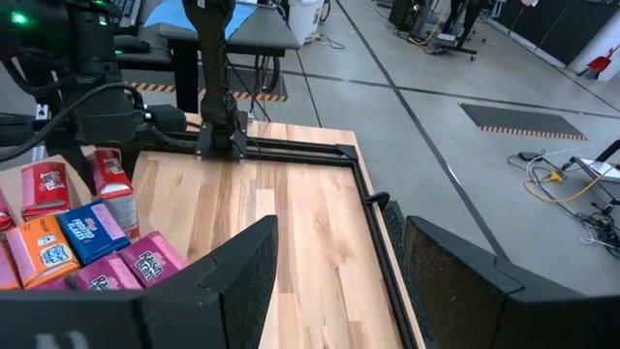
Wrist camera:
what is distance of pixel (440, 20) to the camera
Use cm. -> 500.9 centimeters or so.
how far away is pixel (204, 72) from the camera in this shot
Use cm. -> The depth is 65.6 centimeters.
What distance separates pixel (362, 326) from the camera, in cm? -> Approximately 59.2 centimeters.
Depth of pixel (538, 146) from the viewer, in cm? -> About 327.5 centimeters.
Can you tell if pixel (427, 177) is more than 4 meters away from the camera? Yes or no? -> no
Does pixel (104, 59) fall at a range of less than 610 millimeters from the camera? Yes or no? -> yes
